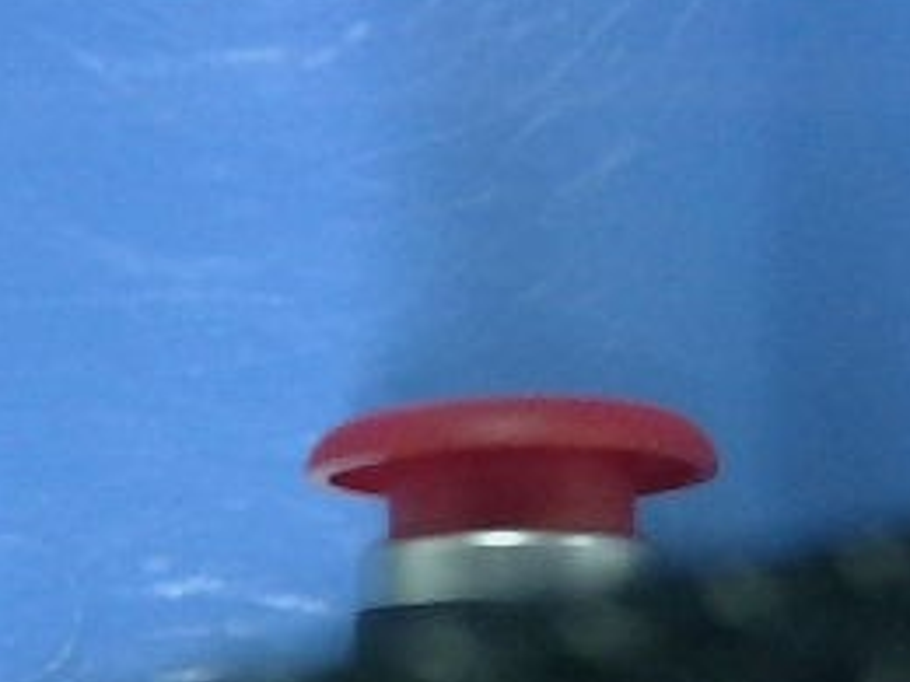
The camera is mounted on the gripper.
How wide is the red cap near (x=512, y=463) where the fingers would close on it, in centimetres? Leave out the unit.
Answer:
1.0
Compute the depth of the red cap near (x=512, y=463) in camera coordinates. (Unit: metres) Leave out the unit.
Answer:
0.134
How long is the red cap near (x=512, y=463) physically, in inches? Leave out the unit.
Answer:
1.4
